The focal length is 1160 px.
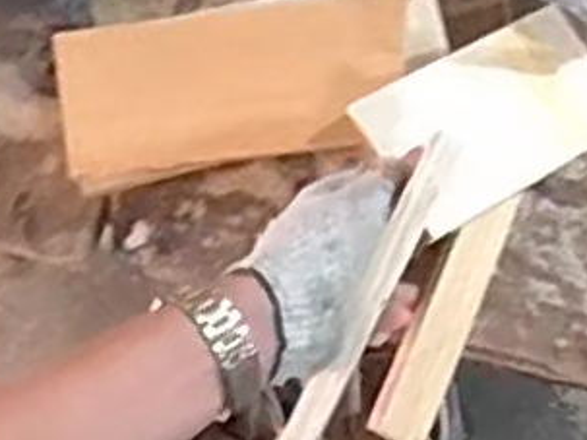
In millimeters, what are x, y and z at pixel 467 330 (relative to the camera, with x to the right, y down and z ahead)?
(98, 62, 649)

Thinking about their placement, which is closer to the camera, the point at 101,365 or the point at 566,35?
the point at 101,365

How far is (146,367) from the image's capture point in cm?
50.7

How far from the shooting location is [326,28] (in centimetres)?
67.7

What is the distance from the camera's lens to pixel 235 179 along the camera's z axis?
28.02 inches

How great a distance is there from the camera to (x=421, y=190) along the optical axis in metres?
0.588

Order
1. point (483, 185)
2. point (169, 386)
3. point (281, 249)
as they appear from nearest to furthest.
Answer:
point (169, 386) → point (281, 249) → point (483, 185)

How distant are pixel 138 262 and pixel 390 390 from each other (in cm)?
18.3

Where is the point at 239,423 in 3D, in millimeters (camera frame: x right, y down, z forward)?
(-59, 226, 1323)

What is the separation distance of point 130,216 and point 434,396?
21.9 centimetres

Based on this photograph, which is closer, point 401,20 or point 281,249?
point 281,249

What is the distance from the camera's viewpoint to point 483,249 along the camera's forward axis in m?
0.655

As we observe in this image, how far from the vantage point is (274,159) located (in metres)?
0.703

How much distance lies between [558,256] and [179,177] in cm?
23.2

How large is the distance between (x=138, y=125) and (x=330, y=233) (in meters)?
0.175

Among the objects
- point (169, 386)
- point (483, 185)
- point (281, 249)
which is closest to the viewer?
point (169, 386)

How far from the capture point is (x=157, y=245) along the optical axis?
718 millimetres

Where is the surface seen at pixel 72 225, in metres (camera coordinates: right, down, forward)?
(-0.131, 0.003, 0.719)

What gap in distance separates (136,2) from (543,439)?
820 mm

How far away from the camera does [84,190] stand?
700 mm

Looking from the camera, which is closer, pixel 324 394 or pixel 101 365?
pixel 101 365

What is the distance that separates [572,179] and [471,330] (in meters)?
0.111

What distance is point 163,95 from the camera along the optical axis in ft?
2.259
